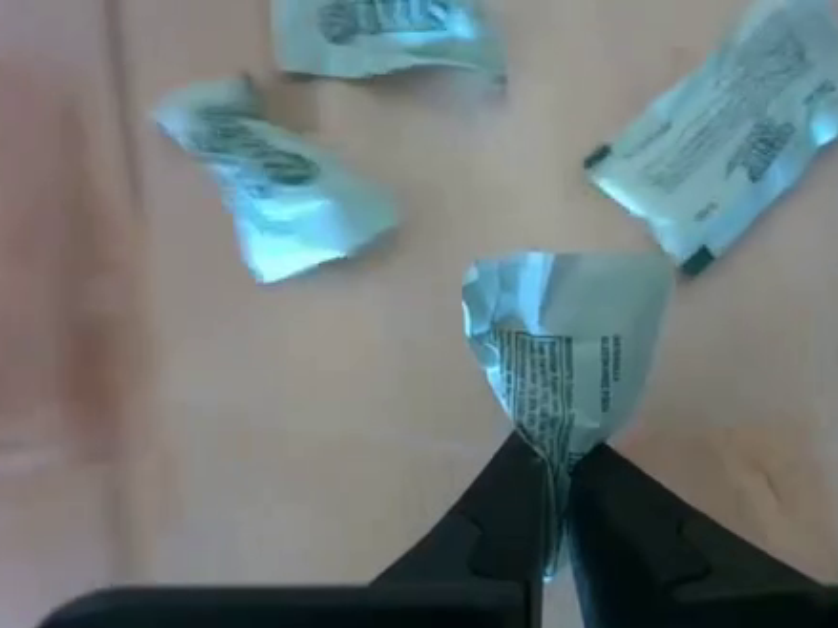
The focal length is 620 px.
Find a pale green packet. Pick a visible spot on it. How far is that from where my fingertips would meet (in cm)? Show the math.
Where the fingertips would meet: at (555, 457), depth ≈ 11.0 cm
Pale green packet: at (350, 39), depth ≈ 13.0 cm
Ahead = object depth - fingertip depth = 13.0 - 11.0 = 2.0 cm
Right of the fingertips ≈ -4.1 cm
Down from the fingertips ≈ -8.5 cm
Straight-line distance = √(ahead² + right² + down²) = √(2.0² + (-4.1)² + (-8.5)²) = 9.6 cm
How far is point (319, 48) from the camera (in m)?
0.13
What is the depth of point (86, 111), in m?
0.14
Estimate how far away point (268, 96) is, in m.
0.14
